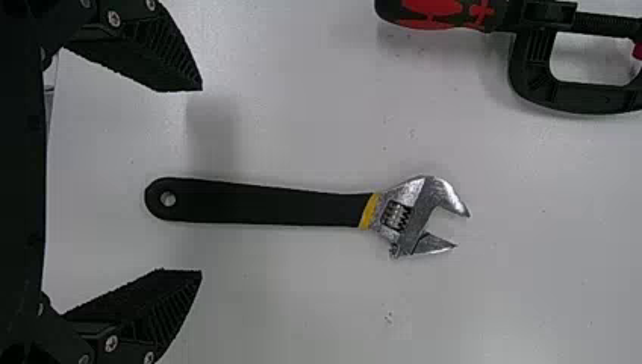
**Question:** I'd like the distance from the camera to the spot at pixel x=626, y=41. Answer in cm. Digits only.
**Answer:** 23.2

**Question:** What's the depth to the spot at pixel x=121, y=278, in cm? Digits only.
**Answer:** 19.4

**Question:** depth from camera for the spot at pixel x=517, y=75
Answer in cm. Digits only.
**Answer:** 21.2

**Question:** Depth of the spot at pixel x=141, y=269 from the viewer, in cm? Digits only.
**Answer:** 19.5

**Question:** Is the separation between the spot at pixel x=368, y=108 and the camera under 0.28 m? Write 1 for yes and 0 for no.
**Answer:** 1

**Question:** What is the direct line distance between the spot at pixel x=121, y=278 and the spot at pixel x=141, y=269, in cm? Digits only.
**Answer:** 1.2

